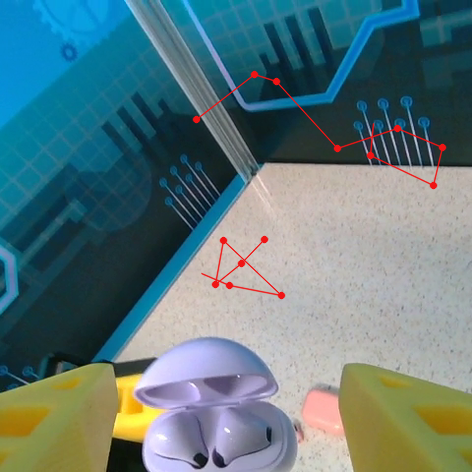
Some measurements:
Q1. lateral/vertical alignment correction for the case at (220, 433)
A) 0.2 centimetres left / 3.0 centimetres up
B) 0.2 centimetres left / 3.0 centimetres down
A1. B)

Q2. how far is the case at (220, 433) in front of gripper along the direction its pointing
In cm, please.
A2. 0.9 centimetres

